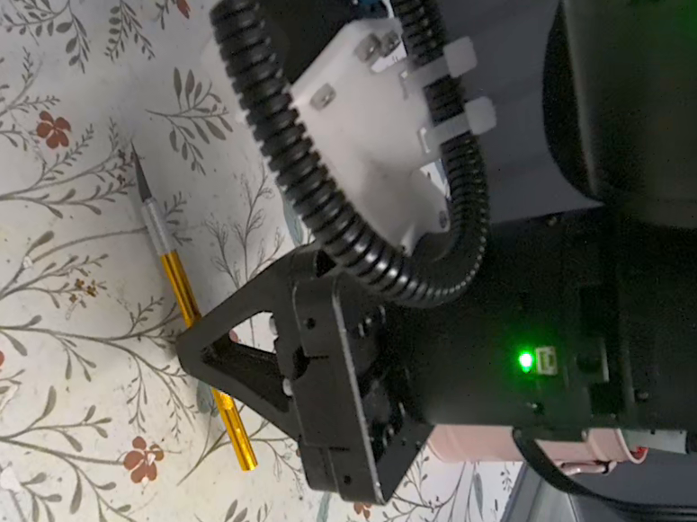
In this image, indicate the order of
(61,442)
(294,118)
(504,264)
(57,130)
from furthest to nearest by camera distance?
1. (57,130)
2. (61,442)
3. (504,264)
4. (294,118)

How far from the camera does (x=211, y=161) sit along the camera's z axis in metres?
0.30

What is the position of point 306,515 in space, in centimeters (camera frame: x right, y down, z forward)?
(-2.2, 12.4, 30.3)

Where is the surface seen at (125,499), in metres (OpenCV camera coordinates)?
(-0.086, 0.086, 0.213)

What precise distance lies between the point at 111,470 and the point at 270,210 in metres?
0.16

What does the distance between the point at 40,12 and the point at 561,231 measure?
200 mm

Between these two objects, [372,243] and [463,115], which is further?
[463,115]

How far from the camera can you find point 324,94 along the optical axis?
0.609 ft

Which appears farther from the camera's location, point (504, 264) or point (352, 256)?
point (504, 264)

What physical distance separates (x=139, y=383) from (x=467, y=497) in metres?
0.31

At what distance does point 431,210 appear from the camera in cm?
20.1

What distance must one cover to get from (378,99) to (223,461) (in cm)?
15.9

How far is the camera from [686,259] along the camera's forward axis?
155mm

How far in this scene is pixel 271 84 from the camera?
0.406 feet

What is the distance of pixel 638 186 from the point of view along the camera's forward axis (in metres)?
0.14

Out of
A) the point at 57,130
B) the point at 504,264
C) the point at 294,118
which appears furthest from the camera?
the point at 57,130

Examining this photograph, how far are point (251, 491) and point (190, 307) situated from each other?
0.09m

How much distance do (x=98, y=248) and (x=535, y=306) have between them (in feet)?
0.52

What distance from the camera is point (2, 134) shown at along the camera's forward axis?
0.669 ft

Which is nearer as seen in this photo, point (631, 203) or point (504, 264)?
point (631, 203)

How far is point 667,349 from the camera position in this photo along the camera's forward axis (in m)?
0.15

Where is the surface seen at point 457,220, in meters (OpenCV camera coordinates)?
(0.027, -0.009, 0.176)

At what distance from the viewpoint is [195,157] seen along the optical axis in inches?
11.33
